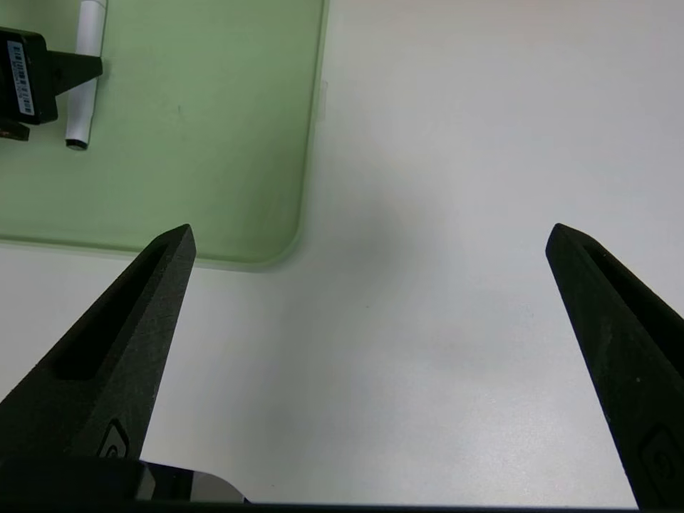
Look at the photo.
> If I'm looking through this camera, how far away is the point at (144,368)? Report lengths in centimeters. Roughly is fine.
Depth: 9 cm.
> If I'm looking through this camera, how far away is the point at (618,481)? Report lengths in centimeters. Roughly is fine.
Depth: 28 cm.
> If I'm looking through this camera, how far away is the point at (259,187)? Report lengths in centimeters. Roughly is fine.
Depth: 33 cm.
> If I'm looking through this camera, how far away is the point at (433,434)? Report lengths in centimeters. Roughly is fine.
Depth: 29 cm.
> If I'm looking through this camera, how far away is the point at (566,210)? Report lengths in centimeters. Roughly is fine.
Depth: 30 cm.
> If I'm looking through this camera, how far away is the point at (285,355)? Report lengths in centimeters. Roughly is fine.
Depth: 31 cm.
